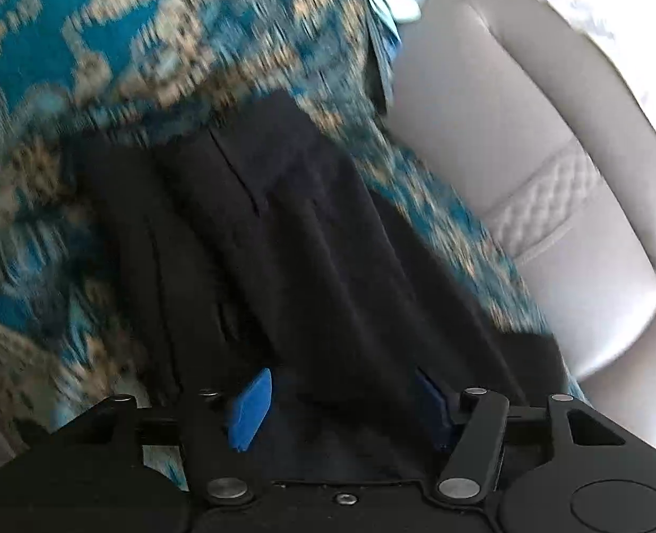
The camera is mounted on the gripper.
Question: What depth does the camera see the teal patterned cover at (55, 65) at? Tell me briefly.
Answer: Around 13.0 cm.

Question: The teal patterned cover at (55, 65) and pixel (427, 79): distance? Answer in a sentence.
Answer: It's about 51.1 cm.

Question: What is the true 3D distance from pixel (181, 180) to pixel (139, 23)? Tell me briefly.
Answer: Just about 9.5 cm.

